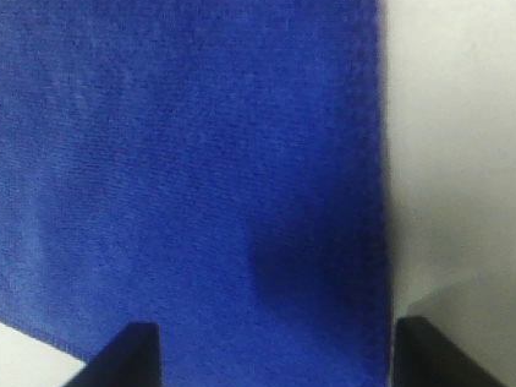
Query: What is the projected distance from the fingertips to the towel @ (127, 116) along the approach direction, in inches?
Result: about 0.8 inches
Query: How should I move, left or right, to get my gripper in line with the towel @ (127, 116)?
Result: left
